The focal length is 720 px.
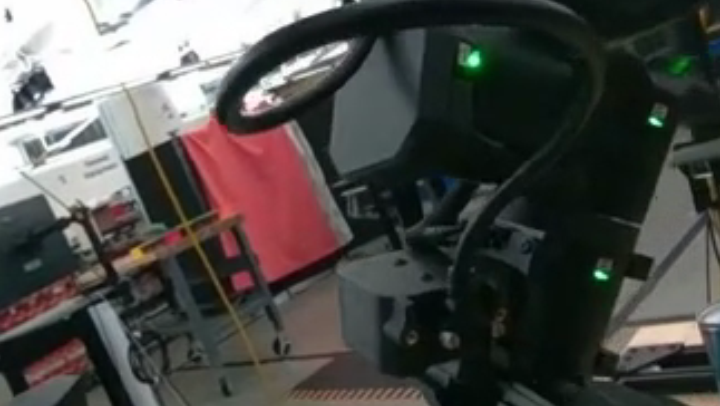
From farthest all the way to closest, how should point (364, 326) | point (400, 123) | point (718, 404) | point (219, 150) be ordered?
point (219, 150)
point (718, 404)
point (364, 326)
point (400, 123)

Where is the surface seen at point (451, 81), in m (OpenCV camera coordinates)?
(0.028, -0.038, 0.240)

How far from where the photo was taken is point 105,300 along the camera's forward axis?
135.19 inches

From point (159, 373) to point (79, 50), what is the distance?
8.674 ft

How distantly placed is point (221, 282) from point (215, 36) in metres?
1.887

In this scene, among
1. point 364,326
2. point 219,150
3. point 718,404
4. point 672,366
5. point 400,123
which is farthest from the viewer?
point 219,150

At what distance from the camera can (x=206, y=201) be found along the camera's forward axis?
5123mm

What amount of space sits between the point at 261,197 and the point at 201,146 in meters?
0.621

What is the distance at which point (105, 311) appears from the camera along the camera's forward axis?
343.6 cm

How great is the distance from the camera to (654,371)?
77.9 centimetres

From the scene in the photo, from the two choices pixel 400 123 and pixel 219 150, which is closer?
pixel 400 123

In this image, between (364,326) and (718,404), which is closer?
(364,326)

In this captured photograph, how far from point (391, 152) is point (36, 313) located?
340.5 centimetres

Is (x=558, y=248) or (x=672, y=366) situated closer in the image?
(x=558, y=248)

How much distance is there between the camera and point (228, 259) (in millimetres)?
4930

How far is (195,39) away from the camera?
5398 mm

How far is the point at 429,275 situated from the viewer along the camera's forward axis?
277mm

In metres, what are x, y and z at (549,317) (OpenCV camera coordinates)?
(0.071, 0.044, 0.282)

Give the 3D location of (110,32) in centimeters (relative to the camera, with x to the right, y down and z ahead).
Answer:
(-178.3, -120.9, 509.4)

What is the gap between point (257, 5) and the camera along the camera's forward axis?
558.3 cm

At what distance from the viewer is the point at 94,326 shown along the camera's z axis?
11.176ft

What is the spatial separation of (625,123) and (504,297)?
0.250 ft

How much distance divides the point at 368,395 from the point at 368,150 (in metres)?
3.301
